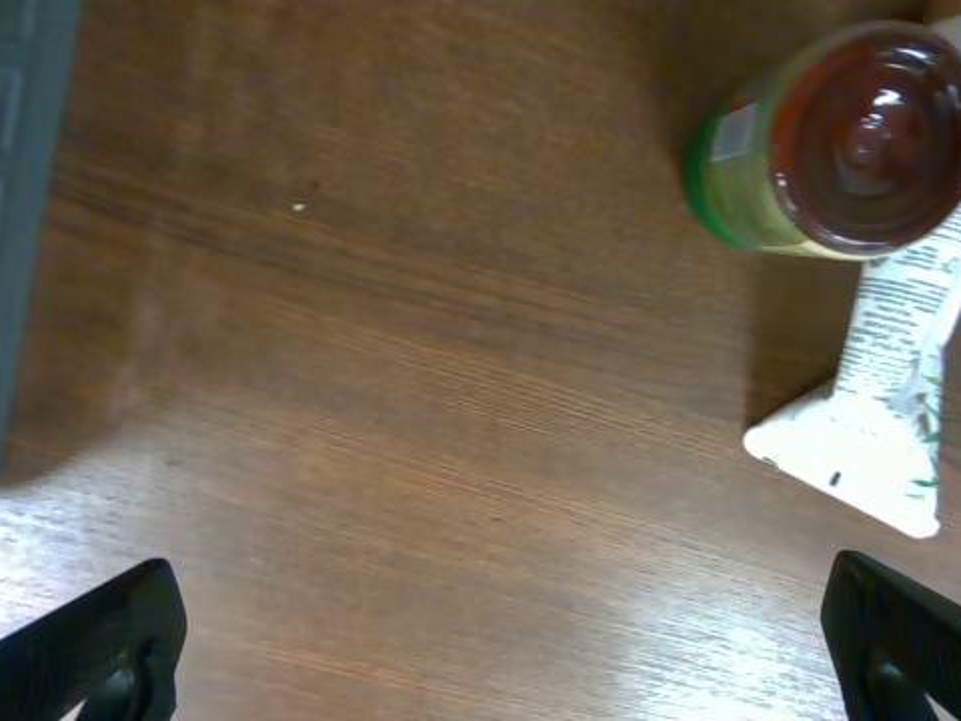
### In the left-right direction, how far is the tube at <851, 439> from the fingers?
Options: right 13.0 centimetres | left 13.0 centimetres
right 13.0 centimetres

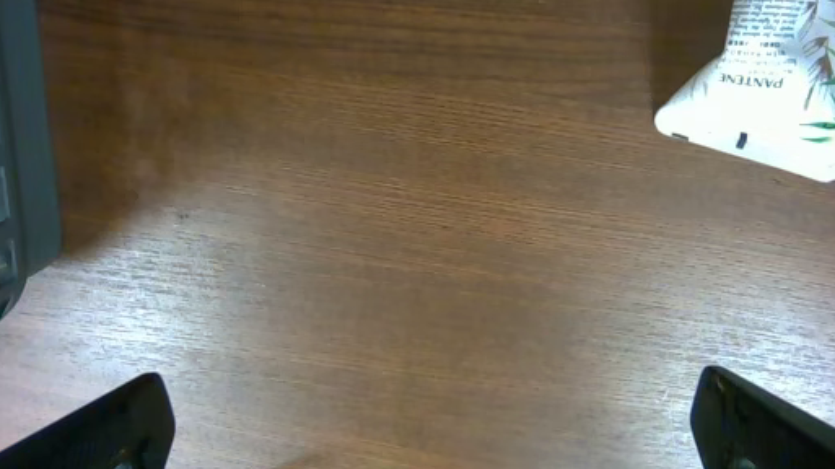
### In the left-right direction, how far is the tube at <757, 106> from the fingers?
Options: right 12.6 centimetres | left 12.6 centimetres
right 12.6 centimetres

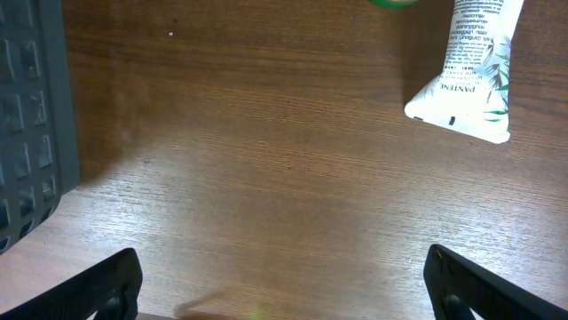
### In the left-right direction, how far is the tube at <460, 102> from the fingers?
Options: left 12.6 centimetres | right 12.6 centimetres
right 12.6 centimetres

